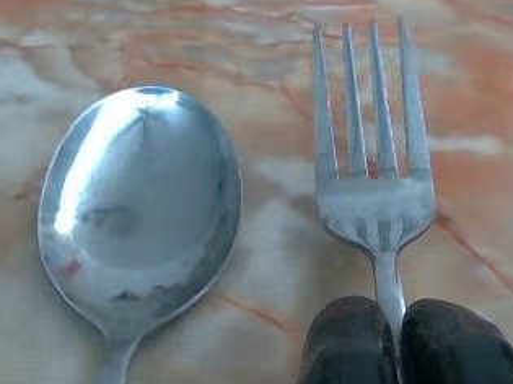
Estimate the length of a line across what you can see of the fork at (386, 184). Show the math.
True span ≈ 2.6 cm
Edges: (316, 191), (432, 180)
Apparent span = √((432 - 316)² + (191 - 180)²) = 117 px
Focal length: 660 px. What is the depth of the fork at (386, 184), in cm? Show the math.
Distance from the camera = focal length × true span / apparent span = 660 × 2.6 / 117 = 14.7 cm
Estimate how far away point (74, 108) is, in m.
0.176
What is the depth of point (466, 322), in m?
0.087
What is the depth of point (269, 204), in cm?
14.8
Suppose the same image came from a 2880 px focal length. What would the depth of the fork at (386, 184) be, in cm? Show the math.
Distance from the camera = focal length × true span / apparent span = 2880 × 2.6 / 117 = 64.0 cm
